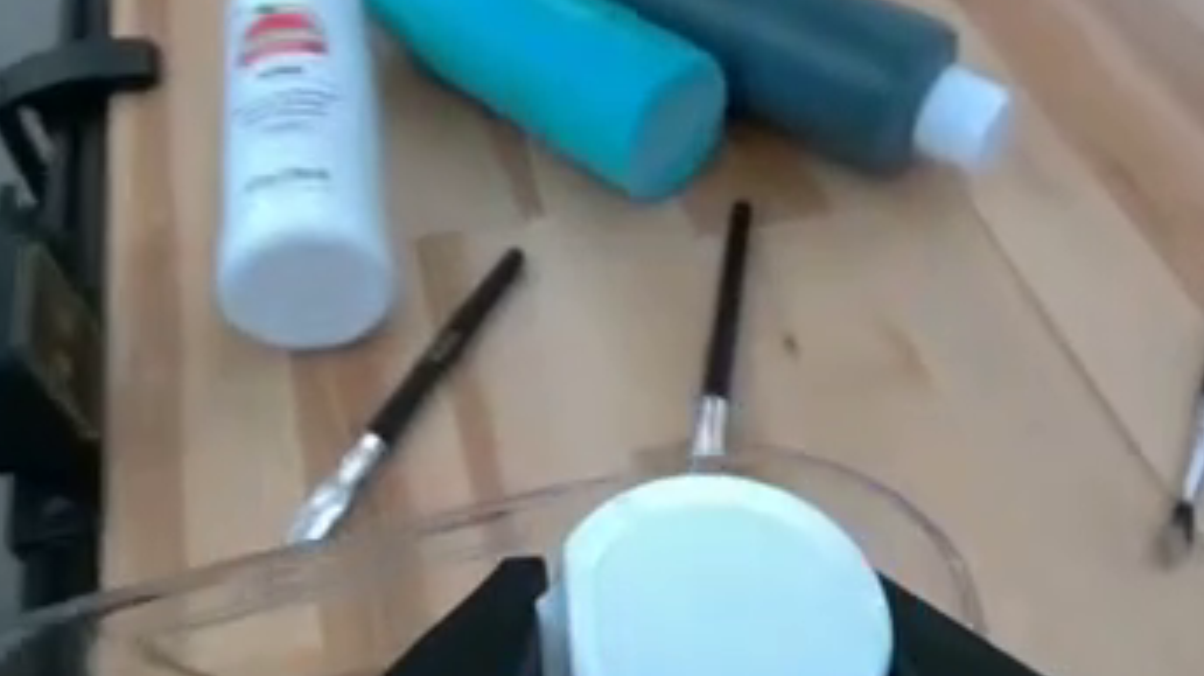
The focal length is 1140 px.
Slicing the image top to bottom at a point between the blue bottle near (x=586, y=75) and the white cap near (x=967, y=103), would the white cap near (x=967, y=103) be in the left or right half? right
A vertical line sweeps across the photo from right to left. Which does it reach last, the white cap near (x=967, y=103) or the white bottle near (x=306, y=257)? the white bottle
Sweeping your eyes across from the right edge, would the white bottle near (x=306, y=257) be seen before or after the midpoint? after
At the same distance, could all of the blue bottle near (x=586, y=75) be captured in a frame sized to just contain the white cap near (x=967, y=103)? no
